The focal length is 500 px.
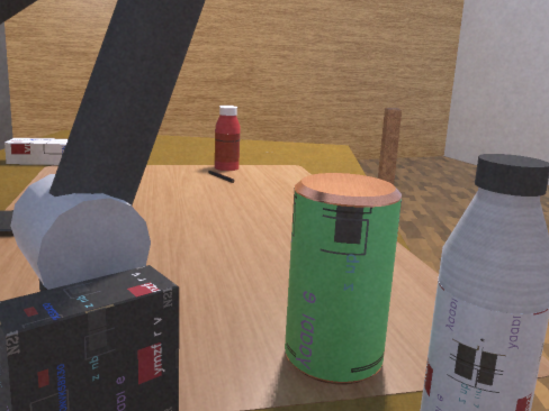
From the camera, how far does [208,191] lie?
73.3cm

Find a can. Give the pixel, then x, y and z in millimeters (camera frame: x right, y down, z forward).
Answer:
(341,275), at (39, 40, 295)

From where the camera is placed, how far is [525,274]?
8.64 inches

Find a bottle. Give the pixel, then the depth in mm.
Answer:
(227, 139), 849 mm

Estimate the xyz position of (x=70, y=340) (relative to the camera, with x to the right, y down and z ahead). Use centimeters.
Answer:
(-8.5, 5.6, 21.2)

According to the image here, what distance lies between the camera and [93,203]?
0.25 m

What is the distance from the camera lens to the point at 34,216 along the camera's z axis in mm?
255

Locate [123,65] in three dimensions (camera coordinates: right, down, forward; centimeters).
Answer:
(-7.7, -7.1, 25.1)

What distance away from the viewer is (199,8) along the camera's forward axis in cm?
26.8

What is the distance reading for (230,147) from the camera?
0.85 metres

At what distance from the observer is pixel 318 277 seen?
0.986 ft

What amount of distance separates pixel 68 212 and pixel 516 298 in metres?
0.21

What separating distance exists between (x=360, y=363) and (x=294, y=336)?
0.04 m

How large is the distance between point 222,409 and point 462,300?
150 millimetres

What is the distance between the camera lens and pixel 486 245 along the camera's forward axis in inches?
8.85
